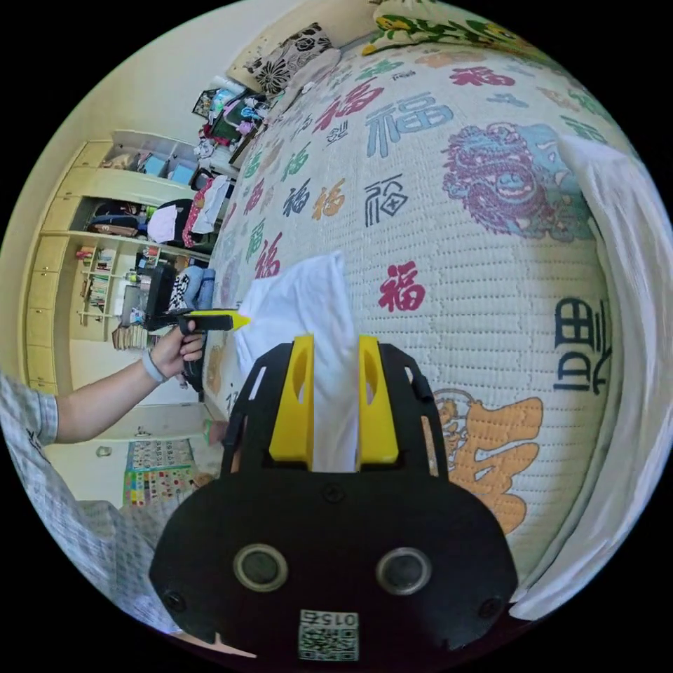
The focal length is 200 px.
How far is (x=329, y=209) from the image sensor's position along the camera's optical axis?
0.230 m

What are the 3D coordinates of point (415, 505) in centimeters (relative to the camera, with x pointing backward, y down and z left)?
(-4.0, 4.5, -2.2)

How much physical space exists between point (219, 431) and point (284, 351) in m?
2.070

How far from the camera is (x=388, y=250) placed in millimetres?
171

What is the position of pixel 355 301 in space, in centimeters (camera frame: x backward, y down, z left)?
(-19.5, -4.0, -2.1)

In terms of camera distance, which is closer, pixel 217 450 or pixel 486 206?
pixel 486 206

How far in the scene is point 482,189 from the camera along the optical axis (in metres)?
0.108

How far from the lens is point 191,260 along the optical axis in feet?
5.810

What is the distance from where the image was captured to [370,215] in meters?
0.186

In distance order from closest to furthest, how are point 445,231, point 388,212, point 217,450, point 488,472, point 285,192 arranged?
point 488,472, point 445,231, point 388,212, point 285,192, point 217,450

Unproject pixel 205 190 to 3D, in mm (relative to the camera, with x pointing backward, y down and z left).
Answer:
(-1043, -1142, 984)

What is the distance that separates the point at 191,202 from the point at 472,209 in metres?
2.040

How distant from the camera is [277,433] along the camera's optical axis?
2.54 inches

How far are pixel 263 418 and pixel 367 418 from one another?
0.039 meters

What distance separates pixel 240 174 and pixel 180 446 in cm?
228.4

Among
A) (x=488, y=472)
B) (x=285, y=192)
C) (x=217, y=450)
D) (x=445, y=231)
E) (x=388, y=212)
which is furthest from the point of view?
(x=217, y=450)

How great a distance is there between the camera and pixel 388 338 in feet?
0.548

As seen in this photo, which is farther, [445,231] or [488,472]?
[445,231]

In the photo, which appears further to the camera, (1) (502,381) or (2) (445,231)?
(2) (445,231)

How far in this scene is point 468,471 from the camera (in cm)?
10.9

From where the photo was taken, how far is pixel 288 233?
292 millimetres

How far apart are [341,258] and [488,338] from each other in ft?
0.541

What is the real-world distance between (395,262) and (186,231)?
1.675 metres
